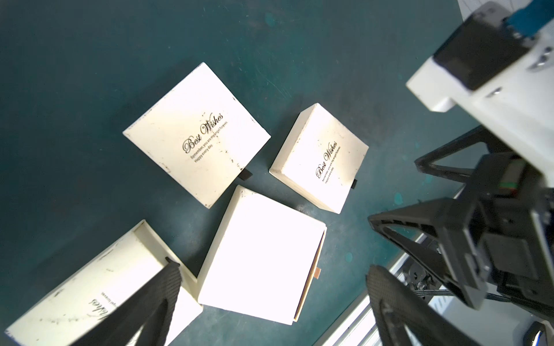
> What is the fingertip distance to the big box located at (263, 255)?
Around 7.1 centimetres to the big box.
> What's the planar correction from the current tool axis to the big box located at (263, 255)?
The gripper should go 1.0 centimetres to the left and 4.7 centimetres down.
